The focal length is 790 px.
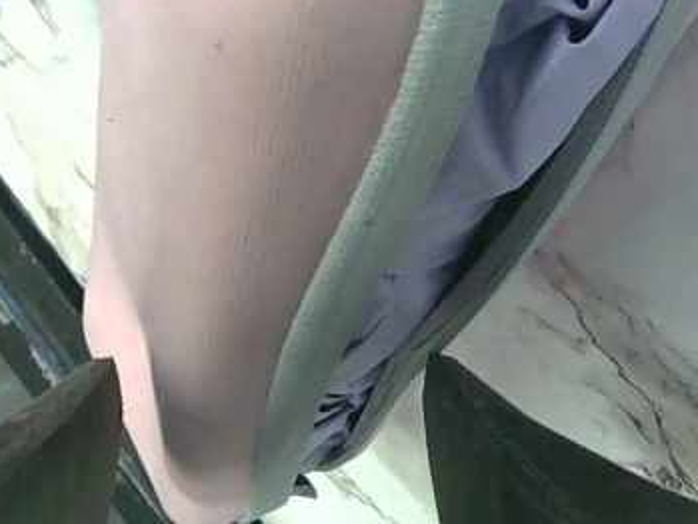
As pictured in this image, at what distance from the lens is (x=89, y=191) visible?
11.07 inches

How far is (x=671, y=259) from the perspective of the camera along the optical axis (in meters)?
0.144

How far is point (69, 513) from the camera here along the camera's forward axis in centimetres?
10.8

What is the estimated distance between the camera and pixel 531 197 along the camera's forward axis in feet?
0.373

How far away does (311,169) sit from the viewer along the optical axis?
0.093 metres

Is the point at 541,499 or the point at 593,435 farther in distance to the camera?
the point at 593,435

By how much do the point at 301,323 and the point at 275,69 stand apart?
0.122ft

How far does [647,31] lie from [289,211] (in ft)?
0.158

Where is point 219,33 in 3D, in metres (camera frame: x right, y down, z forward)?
(-0.015, -0.026, 0.088)

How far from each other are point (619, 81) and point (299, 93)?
0.042 meters

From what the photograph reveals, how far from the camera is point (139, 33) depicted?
0.100 meters

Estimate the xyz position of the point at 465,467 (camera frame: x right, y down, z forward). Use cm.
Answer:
(1.6, 2.8, 10.7)

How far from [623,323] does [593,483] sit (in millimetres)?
76

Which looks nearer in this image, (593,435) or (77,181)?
(593,435)

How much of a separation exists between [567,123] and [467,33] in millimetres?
26

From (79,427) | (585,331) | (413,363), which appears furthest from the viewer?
(585,331)

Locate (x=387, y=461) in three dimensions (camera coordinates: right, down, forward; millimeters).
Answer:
(11, 59, 235)

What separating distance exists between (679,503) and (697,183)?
0.069 metres

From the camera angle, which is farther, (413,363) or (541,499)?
(413,363)

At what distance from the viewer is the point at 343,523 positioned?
10.63 inches

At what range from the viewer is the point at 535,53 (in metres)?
0.095

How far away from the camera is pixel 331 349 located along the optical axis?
112 mm

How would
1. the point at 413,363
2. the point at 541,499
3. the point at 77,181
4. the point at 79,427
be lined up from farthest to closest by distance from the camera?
the point at 77,181, the point at 413,363, the point at 79,427, the point at 541,499
